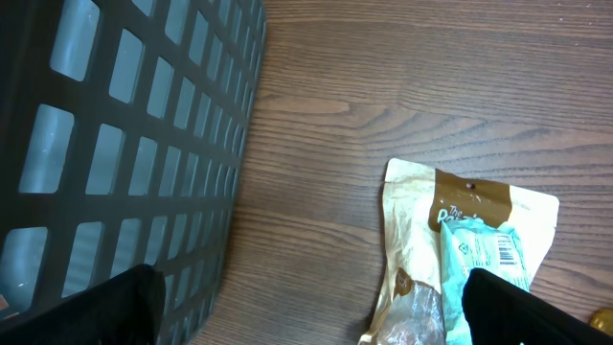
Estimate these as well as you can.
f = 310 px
I'd like the distance from the camera to the surface at (535, 287). [centimeters] Roughly is fine. Don't use digits. Twenty-eight centimetres.
Out of the surface at (389, 309) and the surface at (278, 229), which is closer in? The surface at (389, 309).
Guess how far the surface at (311, 212) is from the lens. [centimeters] Roughly is fine. Don't use digits. Thirty-one centimetres.
Any idea how far the surface at (539, 239) is from the surface at (535, 287)? [centimeters] Roughly is fine. Don't use digits. Four centimetres.
